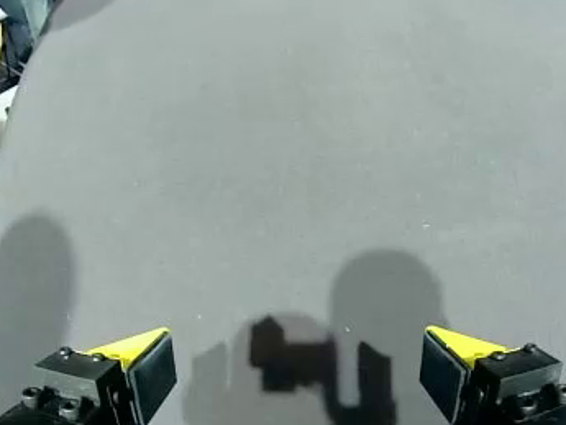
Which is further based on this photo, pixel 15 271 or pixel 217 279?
pixel 15 271

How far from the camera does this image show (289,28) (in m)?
0.302

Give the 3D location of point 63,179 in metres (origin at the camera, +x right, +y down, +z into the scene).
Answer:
(-0.205, -0.030, 0.276)

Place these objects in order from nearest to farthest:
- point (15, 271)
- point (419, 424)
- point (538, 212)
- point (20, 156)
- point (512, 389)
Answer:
point (512, 389) → point (419, 424) → point (538, 212) → point (15, 271) → point (20, 156)

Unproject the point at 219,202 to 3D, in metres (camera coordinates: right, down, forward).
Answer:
(-0.047, -0.007, 0.250)

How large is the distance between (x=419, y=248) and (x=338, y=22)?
22.7 centimetres

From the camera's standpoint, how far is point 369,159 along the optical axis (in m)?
0.248

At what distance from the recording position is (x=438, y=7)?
29.8 cm

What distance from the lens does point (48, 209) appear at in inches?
10.56

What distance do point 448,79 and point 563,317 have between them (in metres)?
0.221

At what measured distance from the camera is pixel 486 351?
0.079 m

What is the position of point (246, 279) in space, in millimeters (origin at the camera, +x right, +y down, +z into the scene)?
(-24, 45, 230)

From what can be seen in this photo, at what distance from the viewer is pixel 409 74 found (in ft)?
0.887

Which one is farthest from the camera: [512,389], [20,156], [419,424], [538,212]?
[20,156]

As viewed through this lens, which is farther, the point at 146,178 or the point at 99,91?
the point at 99,91

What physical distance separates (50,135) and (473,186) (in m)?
0.396

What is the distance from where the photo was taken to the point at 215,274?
0.764 ft

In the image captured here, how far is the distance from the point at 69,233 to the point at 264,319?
182 mm

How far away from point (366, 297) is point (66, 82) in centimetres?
37.7

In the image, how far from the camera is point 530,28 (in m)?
0.280

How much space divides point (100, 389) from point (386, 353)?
0.182 metres

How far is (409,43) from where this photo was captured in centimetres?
28.2

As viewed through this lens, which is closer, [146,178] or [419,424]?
[419,424]
